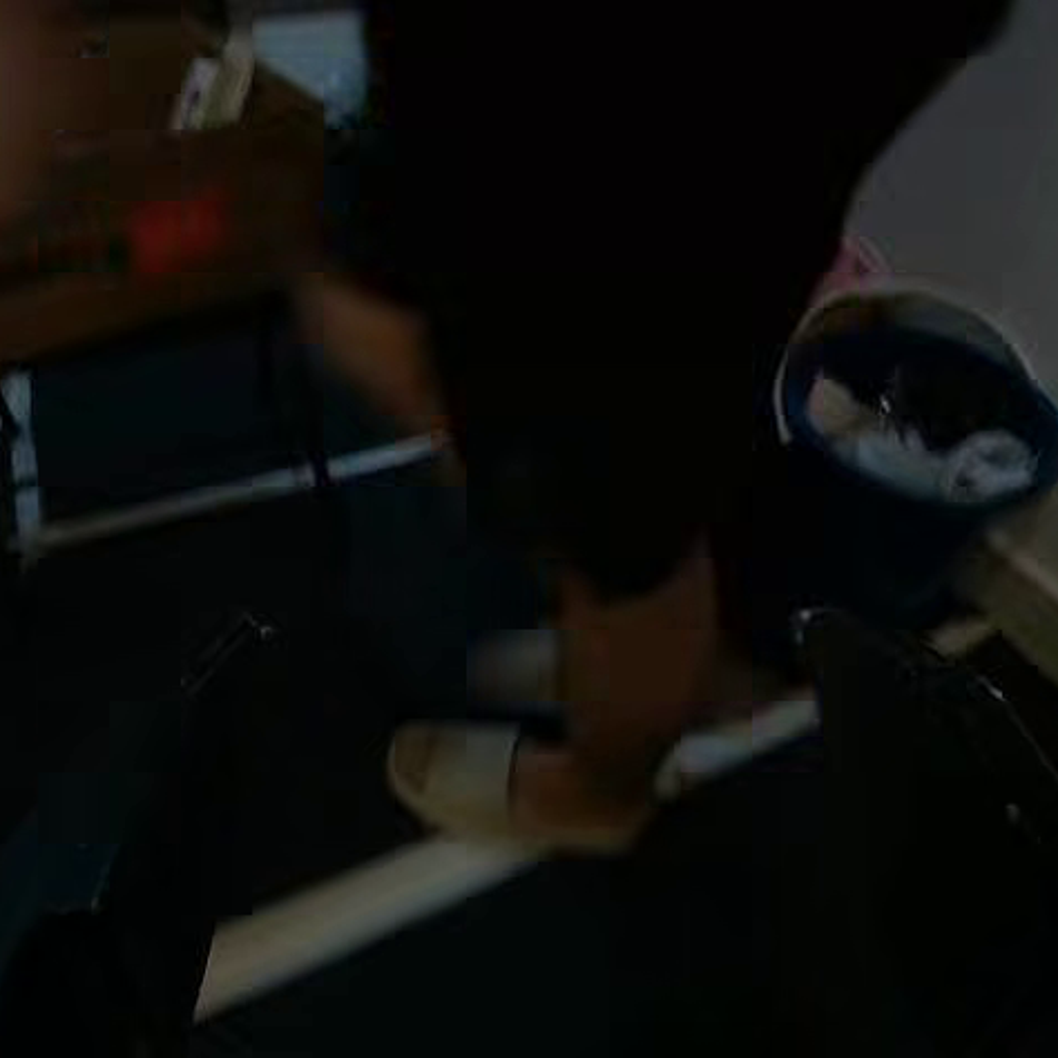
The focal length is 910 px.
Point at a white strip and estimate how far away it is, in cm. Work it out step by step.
Pixel: (304, 934)
Endpoints: (340, 878), (370, 945)
Size in the image = √((370 − 340)² + (945 − 878)²) = 73 px
Actual size ≈ 6.8 cm
Distance from the camera = focal length × actual size / size in the image = 910 × 6.8 / 73 = 84.8 cm
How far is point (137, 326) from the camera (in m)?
0.877
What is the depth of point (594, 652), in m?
0.683
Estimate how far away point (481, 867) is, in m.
0.898
